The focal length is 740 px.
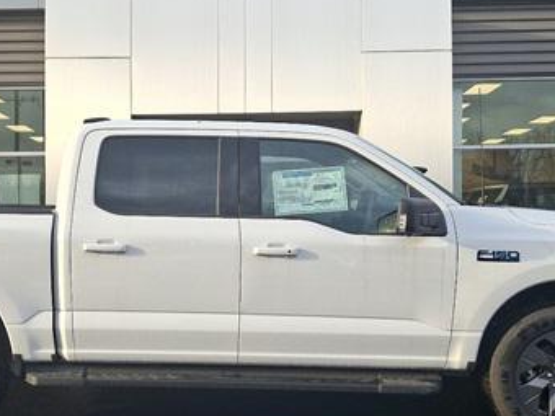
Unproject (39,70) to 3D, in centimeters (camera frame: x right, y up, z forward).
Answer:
(-425, 246, 1310)

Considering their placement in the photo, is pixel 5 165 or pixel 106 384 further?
pixel 5 165

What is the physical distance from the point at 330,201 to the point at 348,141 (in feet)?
1.43

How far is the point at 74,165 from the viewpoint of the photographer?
15.5 ft

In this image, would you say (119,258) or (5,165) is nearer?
(119,258)

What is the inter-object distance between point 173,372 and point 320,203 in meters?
1.41

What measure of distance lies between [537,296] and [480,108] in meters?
9.05

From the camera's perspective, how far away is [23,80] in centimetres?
1308

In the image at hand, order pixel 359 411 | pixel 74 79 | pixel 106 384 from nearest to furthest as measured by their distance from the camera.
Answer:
1. pixel 106 384
2. pixel 359 411
3. pixel 74 79

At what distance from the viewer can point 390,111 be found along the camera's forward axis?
11.2m

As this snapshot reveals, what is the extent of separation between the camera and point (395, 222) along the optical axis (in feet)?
15.4

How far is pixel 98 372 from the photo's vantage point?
4533 millimetres

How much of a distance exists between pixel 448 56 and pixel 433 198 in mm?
6904

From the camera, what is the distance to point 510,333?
15.6 ft

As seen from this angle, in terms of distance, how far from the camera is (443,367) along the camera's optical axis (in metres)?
4.72

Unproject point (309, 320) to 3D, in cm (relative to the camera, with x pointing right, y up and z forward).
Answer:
(19, -70, 462)

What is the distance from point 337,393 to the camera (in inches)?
237

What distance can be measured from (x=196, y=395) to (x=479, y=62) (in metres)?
9.35

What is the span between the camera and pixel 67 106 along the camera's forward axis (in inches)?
431

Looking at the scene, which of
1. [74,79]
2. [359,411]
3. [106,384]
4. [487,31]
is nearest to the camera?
[106,384]

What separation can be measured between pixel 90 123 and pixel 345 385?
7.76 feet

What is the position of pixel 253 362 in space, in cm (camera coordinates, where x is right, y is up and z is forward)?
(-15, -97, 462)

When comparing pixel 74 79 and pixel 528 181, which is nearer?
pixel 74 79
